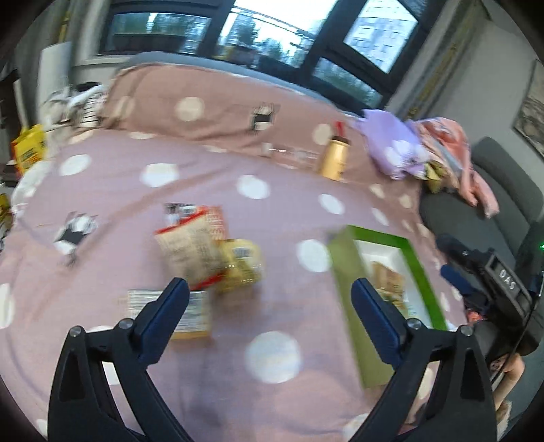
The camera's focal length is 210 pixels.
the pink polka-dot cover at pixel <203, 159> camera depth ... 0.430 meters
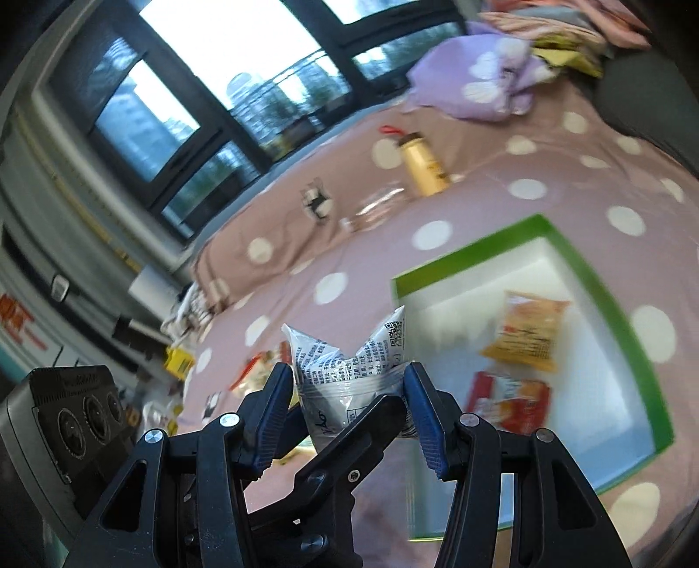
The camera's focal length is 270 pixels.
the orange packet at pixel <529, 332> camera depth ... 0.210 meters
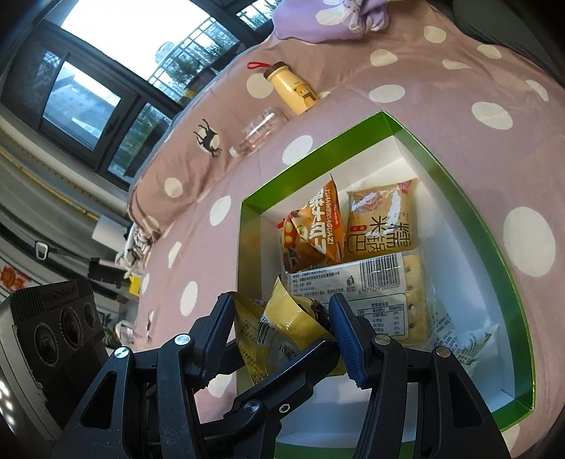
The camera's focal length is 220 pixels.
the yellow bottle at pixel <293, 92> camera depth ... 0.398 meters
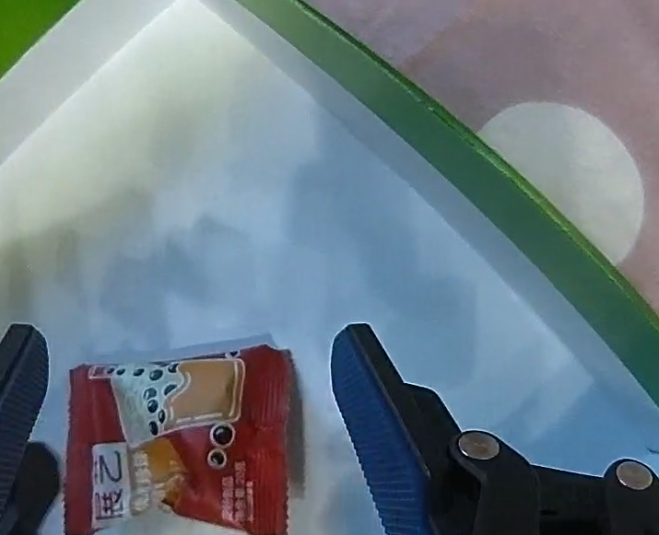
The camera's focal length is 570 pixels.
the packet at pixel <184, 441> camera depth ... 0.171 meters
